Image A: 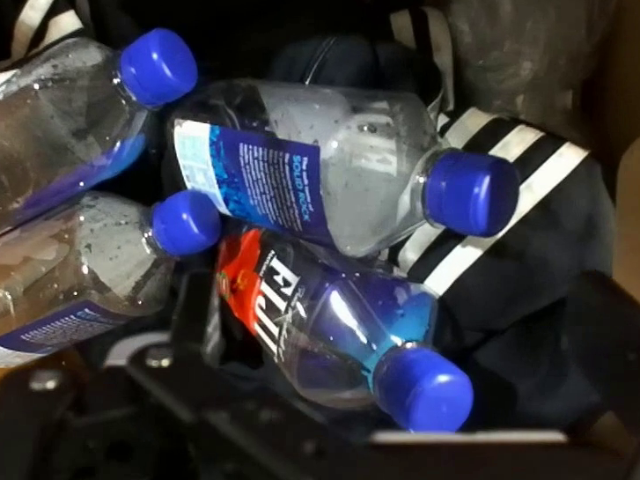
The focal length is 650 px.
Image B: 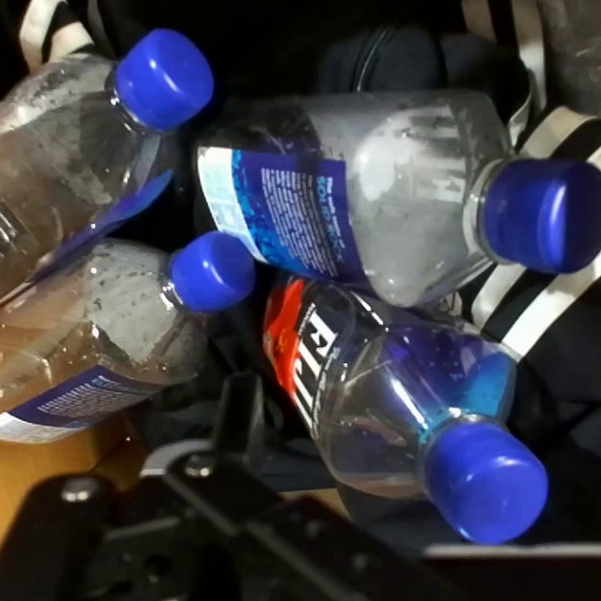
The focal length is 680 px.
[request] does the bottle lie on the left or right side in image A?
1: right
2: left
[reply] 2
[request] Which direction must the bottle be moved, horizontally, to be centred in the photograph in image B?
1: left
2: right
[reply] 2
